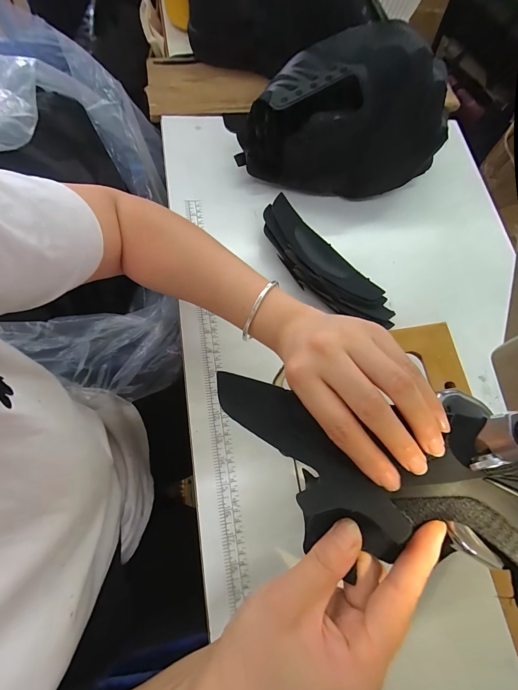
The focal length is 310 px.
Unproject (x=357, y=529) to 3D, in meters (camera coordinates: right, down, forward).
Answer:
(0.058, 0.108, 0.179)

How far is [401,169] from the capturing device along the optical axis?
437 millimetres

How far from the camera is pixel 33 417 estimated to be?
0.21m

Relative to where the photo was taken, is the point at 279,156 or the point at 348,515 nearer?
the point at 348,515

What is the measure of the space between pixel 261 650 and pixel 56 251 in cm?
28.2

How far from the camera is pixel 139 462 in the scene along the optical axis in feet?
1.41

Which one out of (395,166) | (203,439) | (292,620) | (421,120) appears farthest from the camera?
(395,166)

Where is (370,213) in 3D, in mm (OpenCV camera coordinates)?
(170, -200, 464)

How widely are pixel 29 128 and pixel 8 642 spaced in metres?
0.50

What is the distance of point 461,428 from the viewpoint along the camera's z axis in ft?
0.60

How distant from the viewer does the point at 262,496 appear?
13.32 inches

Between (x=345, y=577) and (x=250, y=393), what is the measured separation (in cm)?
12.0

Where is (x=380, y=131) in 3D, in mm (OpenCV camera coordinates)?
(154, -273, 389)

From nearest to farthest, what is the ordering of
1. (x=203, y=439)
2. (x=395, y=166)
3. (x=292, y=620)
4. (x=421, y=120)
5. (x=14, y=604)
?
1. (x=292, y=620)
2. (x=14, y=604)
3. (x=203, y=439)
4. (x=421, y=120)
5. (x=395, y=166)

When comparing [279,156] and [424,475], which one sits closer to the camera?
[424,475]

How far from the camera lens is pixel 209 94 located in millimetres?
493

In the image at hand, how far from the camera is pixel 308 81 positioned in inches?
14.22

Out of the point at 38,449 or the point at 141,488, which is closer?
the point at 38,449

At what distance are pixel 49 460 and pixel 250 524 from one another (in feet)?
0.69

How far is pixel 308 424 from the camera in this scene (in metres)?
0.20

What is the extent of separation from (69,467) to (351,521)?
20.5 centimetres

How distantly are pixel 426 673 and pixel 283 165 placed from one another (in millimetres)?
590

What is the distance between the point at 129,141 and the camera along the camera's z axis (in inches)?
16.10
